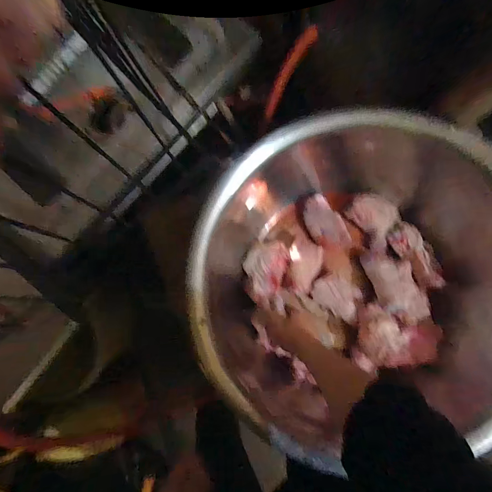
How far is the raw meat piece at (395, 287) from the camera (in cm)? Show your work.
Opposite edges: (380, 253), (414, 322)
True size ≈ 15.6 cm
Size in pixels = √((414 − 380)² + (322 − 253)²) = 77 px
Focal length ≈ 300 px
Depth = focal length × true size ÷ size in pixels = 300 × 15.6 ÷ 77 = 60.8 cm
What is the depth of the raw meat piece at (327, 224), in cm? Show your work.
Opposite edges: (311, 195), (349, 248)
True size ≈ 14.0 cm
Size in pixels = √((349 − 311)² + (248 − 195)²) = 65 px
Depth = focal length × true size ÷ size in pixels = 300 × 14.0 ÷ 65 = 64.6 cm
